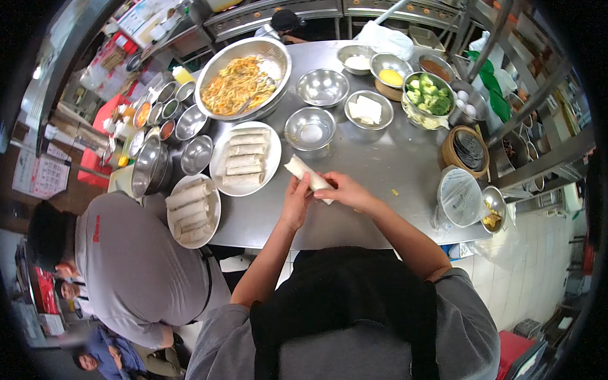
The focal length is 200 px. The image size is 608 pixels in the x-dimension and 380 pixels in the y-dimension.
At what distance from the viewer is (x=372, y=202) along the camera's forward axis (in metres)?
0.40

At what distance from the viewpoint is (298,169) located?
0.47 metres

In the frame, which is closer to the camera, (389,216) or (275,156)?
(389,216)

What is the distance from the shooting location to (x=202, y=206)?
0.55 metres

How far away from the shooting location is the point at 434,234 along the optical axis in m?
0.50

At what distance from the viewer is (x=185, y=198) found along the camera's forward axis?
54.1cm

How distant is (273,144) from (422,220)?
0.51m

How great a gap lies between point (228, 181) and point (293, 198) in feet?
0.85

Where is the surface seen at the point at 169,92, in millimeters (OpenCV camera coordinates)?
(-720, -541, 797)

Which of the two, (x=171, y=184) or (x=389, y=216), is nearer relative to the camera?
(x=389, y=216)

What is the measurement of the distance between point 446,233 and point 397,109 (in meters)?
0.46

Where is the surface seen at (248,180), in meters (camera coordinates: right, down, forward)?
(-0.165, -0.029, 0.582)

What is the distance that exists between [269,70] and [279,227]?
0.55 metres

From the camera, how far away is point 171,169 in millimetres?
696

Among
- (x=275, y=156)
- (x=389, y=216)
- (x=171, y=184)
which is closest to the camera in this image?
(x=389, y=216)

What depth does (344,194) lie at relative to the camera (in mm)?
431

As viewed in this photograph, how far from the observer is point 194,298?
51.5 centimetres

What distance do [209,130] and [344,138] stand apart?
0.50 m

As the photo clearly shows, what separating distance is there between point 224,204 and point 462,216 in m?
0.74

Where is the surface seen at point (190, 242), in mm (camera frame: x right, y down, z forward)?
(-373, 170, 565)

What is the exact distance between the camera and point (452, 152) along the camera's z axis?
1.571 ft

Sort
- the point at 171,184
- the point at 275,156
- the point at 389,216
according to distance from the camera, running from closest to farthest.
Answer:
the point at 389,216 < the point at 275,156 < the point at 171,184
